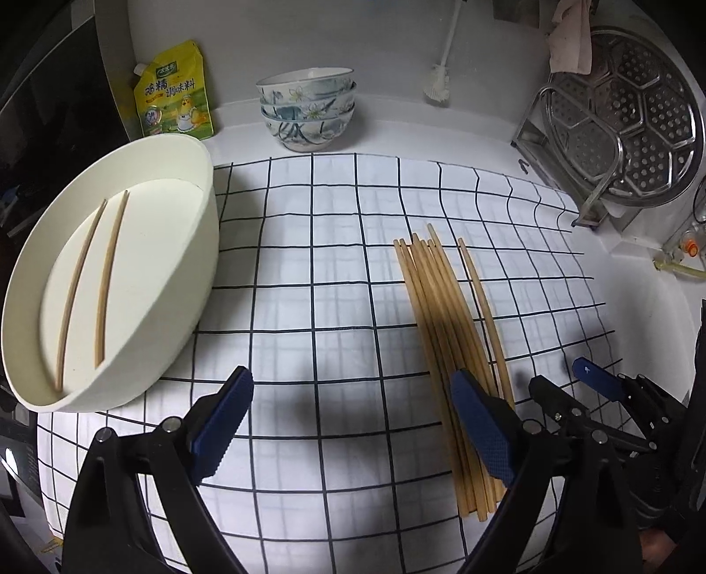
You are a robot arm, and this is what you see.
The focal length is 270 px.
The distance between the lens and the checked cloth at (335, 274) is 22 centimeters.
Measured from the camera, the cream oval tray at (208, 247) is 17 centimeters away.
From the viewpoint of this photo, pixel (385, 417) is 17 centimeters away.
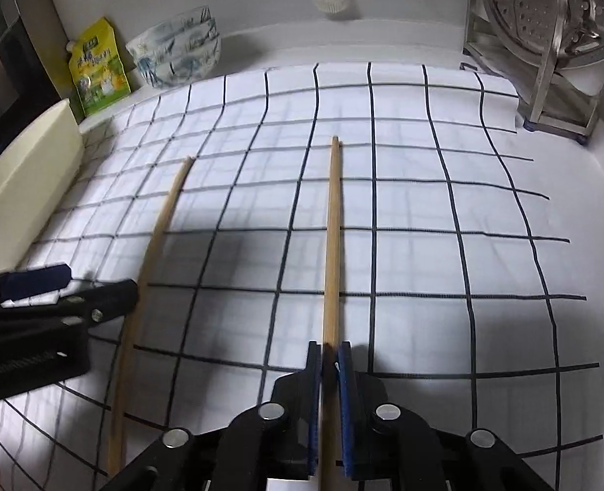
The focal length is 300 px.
The distance between the lens and the loose chopstick at (149, 267) is 18 centimeters.
Measured from the camera, pixel (216, 482) is 4 centimeters away.
From the viewpoint of this photo, pixel (563, 212) is 15 centimeters away.
